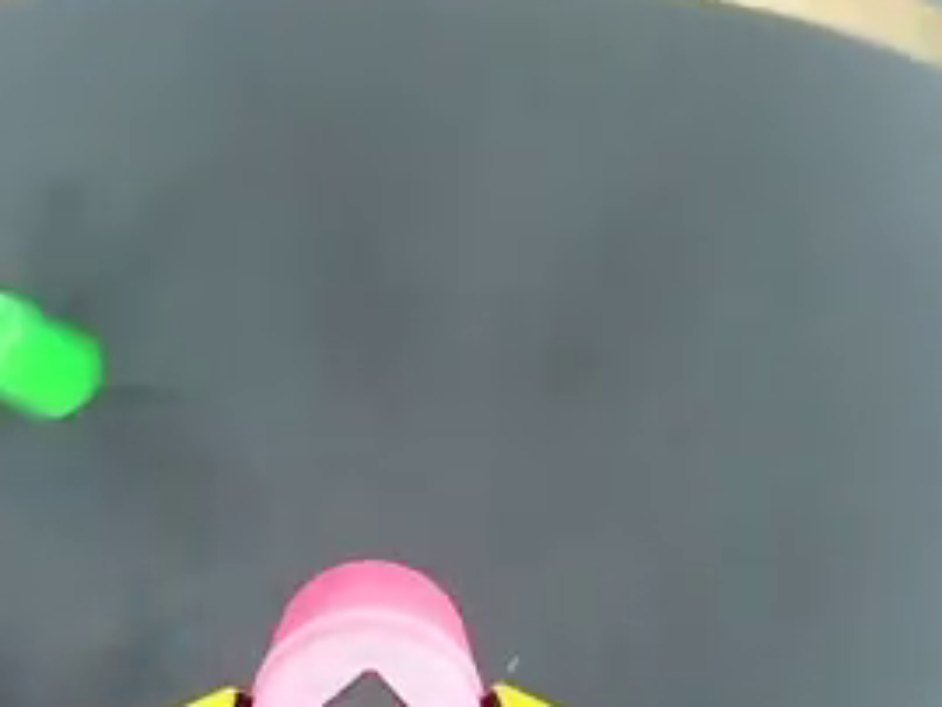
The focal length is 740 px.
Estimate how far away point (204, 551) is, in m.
0.228
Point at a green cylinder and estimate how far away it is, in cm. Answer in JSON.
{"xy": [8, 351], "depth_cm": 18.4}
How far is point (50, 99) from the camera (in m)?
0.251
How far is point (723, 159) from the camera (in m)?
0.246
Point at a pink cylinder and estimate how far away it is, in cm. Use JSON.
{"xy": [369, 614], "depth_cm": 10.7}
